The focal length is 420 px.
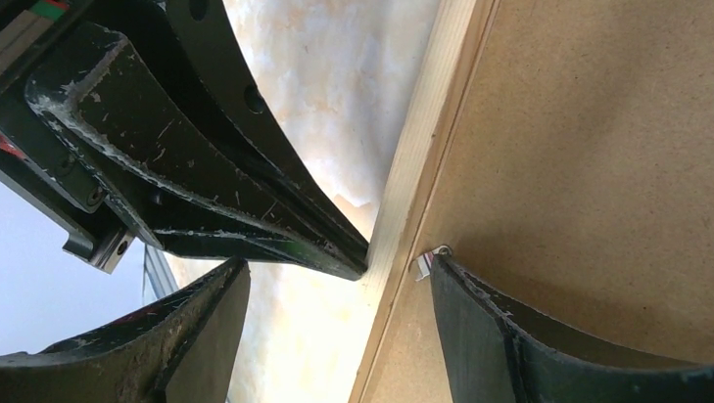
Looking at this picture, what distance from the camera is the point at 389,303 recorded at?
0.17 meters

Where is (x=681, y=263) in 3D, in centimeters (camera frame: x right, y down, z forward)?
(7.4, 1.4, 9.6)

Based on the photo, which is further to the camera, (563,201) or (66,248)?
(66,248)

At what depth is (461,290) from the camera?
113 millimetres

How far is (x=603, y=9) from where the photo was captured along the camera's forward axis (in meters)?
0.10

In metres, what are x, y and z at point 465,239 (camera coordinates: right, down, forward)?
(0.037, 0.013, 0.143)

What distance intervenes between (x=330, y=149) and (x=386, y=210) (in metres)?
0.07

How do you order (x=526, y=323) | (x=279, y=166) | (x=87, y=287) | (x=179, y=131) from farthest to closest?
(x=87, y=287) → (x=279, y=166) → (x=179, y=131) → (x=526, y=323)

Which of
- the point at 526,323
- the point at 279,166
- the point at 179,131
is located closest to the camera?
the point at 526,323

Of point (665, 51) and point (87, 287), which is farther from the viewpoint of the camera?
point (87, 287)

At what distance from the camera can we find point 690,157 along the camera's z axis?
0.09m

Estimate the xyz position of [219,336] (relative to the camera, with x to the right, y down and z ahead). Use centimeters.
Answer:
(-3.7, 3.6, 11.3)

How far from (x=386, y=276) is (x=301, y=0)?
161mm

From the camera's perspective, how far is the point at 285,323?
0.902 feet

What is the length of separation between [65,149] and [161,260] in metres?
0.47

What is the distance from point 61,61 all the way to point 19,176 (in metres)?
0.04

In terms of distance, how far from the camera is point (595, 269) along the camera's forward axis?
11.1 centimetres

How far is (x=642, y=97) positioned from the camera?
0.10 meters

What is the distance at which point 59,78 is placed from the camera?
81 millimetres

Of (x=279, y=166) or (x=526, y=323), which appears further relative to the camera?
(x=279, y=166)

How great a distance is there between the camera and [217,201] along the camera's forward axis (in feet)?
0.40

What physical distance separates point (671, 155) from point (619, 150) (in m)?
0.01

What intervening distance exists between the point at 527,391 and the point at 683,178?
62mm
